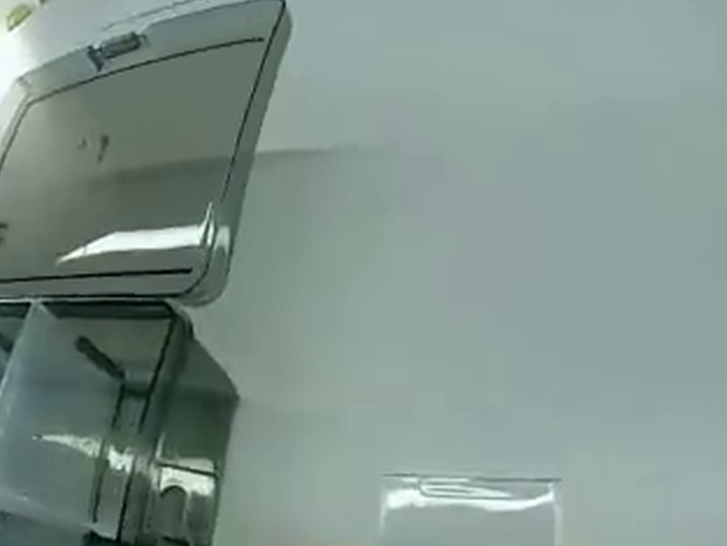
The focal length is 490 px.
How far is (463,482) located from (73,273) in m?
0.137

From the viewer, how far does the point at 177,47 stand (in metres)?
0.170

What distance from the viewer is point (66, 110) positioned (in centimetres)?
17.8

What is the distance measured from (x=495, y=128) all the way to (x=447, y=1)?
6.67 inches

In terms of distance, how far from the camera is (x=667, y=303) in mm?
146

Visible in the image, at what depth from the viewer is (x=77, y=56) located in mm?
187

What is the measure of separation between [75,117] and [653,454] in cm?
24.6

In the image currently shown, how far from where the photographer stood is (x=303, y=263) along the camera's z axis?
0.181 m

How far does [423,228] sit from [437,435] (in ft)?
0.261

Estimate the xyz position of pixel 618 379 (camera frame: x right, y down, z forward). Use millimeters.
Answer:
(78, 32, 134)

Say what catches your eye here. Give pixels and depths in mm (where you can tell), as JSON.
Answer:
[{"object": "clear box", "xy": [54, 475]}, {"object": "table", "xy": [646, 194], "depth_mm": 178}, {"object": "thin clear divider", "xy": [472, 530]}]

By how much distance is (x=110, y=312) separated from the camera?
123 millimetres

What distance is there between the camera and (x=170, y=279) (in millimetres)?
128

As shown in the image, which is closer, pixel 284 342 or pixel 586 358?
pixel 586 358

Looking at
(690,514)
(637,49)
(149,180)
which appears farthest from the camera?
(637,49)

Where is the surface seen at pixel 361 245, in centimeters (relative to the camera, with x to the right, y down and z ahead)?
(-0.1, -1.0, 18.2)

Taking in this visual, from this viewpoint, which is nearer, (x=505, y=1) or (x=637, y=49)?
(x=637, y=49)

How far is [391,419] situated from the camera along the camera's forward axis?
5.50 inches
